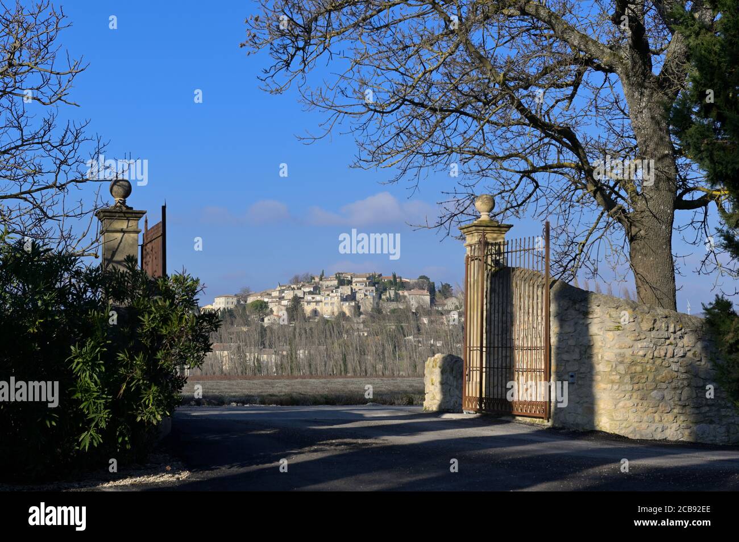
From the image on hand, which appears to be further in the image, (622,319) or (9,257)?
(622,319)

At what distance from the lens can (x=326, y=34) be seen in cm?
1441

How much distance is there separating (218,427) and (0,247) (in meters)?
4.54

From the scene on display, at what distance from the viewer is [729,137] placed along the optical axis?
32.5 feet

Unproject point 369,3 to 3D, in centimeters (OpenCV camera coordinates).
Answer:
(1, -528, 1461)

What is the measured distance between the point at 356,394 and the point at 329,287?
25754mm

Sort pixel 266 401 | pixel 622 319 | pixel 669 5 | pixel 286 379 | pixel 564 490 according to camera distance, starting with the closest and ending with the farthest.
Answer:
pixel 564 490 → pixel 622 319 → pixel 669 5 → pixel 266 401 → pixel 286 379

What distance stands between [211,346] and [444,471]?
3046mm

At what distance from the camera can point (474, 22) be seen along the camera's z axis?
1409cm

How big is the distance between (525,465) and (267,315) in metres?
26.3

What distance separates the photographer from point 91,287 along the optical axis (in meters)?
8.49

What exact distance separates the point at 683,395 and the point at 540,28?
26.8 feet

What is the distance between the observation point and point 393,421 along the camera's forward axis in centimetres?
1329

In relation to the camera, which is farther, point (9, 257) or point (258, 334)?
point (258, 334)

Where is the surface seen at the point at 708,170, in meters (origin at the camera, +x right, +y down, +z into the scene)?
(4.58, -1.37, 10.02)

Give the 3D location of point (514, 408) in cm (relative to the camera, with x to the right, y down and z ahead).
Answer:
(268, 254, 1364)

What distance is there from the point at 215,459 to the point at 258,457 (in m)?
0.51

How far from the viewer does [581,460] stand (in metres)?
8.94

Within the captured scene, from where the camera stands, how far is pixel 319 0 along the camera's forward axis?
562 inches

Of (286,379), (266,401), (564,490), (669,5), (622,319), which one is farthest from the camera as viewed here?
(286,379)

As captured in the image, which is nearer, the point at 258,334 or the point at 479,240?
the point at 479,240

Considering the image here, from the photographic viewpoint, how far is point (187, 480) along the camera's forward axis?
7906mm

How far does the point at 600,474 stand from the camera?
26.5 feet
